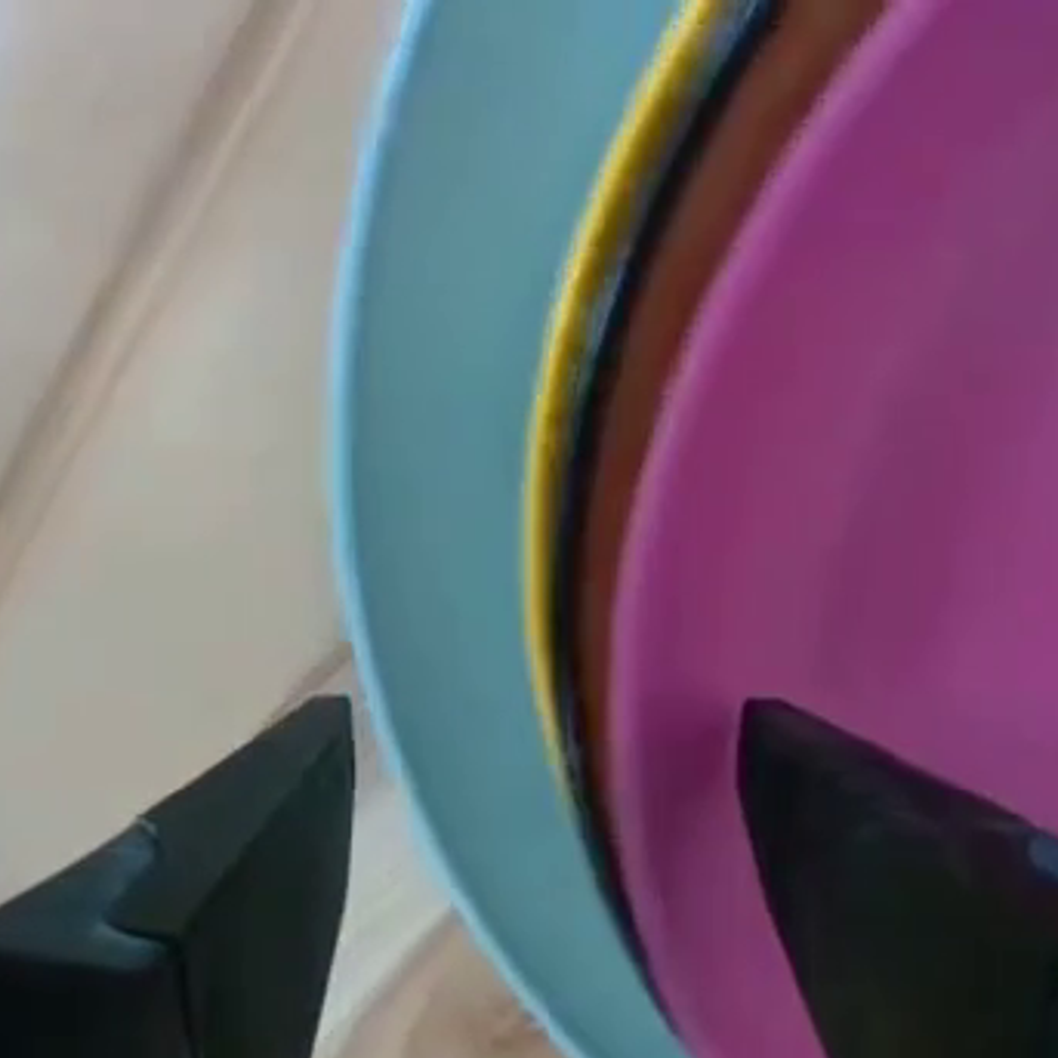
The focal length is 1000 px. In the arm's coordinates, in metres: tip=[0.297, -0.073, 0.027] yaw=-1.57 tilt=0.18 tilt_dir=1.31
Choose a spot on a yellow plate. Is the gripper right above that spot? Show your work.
Yellow plate: pixel (673, 87)
Spot straight below the gripper: (551, 740)
Offset right in the picture ≈ 0.009 m
Offset up in the picture ≈ 0.066 m
Picture right, in the arm's axes = (cos(yaw), sin(yaw)) = (cos(-1.57), sin(-1.57)) = (0.001, -1.000)
Picture up, in the arm's axes = (-sin(yaw), cos(yaw)) = (1.000, 0.001)
Move = offset right × picture right + offset up × picture up = 0.009 × (0.001, -1.000) + 0.066 × (1.000, 0.001) = (0.066, -0.009) m
Goal = tip + move = (0.297, -0.073) + (0.066, -0.009) = (0.363, -0.082) m
Length of the move = √(0.066² + (-0.009)²) = 0.067 m
Lined up (within 0.02 m)? 0.067 ≥ 0.02, so no
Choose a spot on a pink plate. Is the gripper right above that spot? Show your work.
Pink plate: pixel (1037, 513)
Spot straight below the gripper: (551, 740)
Offset right in the picture ≈ 0.049 m
Offset up in the picture ≈ 0.025 m
Picture right, in the arm's axes = (cos(yaw), sin(yaw)) = (cos(-1.57), sin(-1.57)) = (0.001, -1.000)
Picture up, in the arm's axes = (-sin(yaw), cos(yaw)) = (1.000, 0.001)
Move = offset right × picture right + offset up × picture up = 0.049 × (0.001, -1.000) + 0.025 × (1.000, 0.001) = (0.025, -0.049) m
Goal = tip + move = (0.297, -0.073) + (0.025, -0.049) = (0.322, -0.122) m
Length of the move = √(0.025² + (-0.049)²) = 0.055 m
Lined up (within 0.02 m)? 0.055 ≥ 0.02, so no
